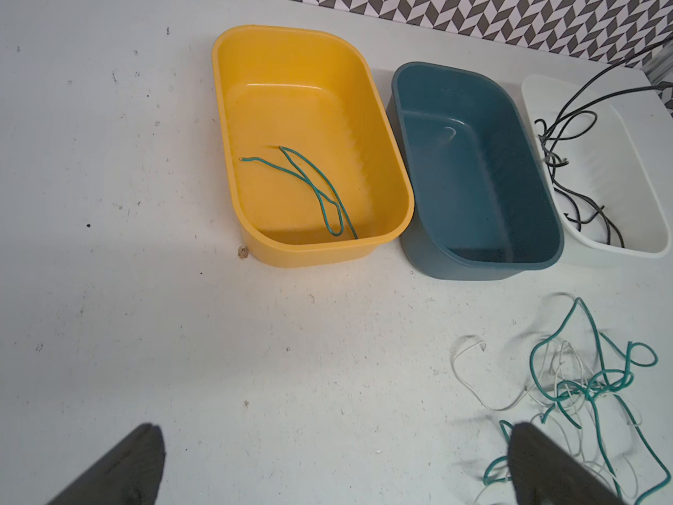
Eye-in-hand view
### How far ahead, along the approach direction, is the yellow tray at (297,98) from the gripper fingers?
About 15.8 inches along the axis.

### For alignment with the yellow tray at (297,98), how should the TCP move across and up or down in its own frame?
You'd move 1.2 inches to the left and 1.5 inches up.

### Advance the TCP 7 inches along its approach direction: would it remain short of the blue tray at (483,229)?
yes

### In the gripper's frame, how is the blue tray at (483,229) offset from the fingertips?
The fingertips will meet the blue tray at (483,229) after a gripper-frame move of 7.5 inches to the right, 3.6 inches down and 12.5 inches forward.

